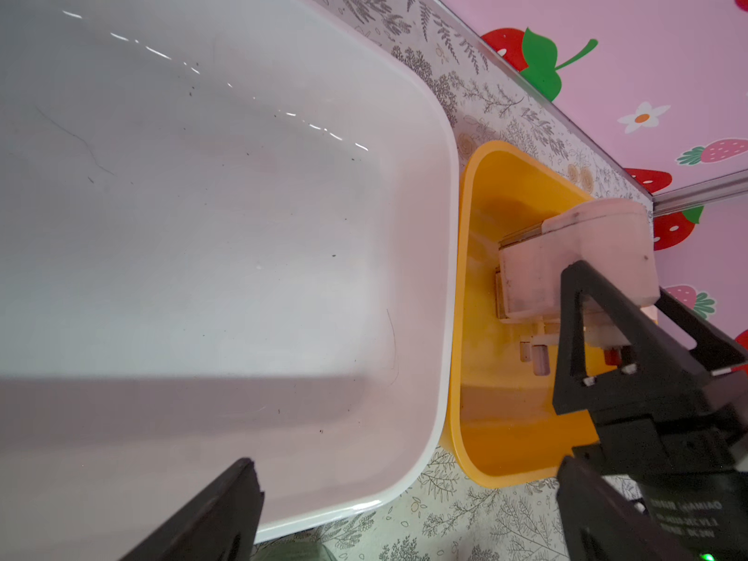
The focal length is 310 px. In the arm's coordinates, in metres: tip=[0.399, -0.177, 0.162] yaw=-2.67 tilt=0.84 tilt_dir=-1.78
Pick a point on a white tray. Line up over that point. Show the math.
White tray: pixel (217, 258)
Spot straight below the gripper: (290, 397)
Gap right in the picture ≈ -0.049 m
Gap up in the picture ≈ 0.084 m
Picture right, in the arm's axes = (cos(yaw), sin(yaw)) = (cos(-2.67), sin(-2.67)) = (-0.891, -0.454)
Picture up, in the arm's axes = (-sin(yaw), cos(yaw)) = (0.454, -0.891)
Move = gap right · picture right + gap up · picture up = -0.049 · (-0.891, -0.454) + 0.084 · (0.454, -0.891) = (0.082, -0.053) m
Target = tip + move = (0.399, -0.177) + (0.082, -0.053) = (0.481, -0.230) m
Distance to move = √(0.082² + (-0.053)²) = 0.098 m
Already lined up (within 0.02 m)? 0.098 ≥ 0.02, so no
